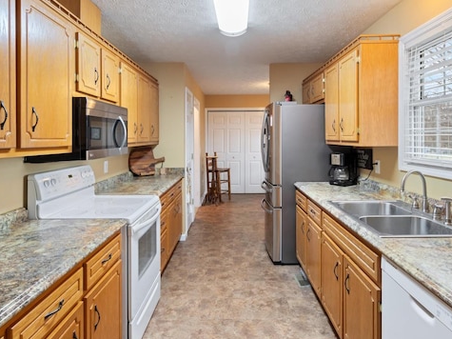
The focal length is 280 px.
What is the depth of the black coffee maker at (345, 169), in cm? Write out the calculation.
Edges: (343, 147), (343, 186)
Real size ≈ 38.7 cm
Apparent size = 186 - 147 = 39 px
Distance from the camera = focal length * real size / apparent size = 280 * 38.7 / 39 = 277.8 cm
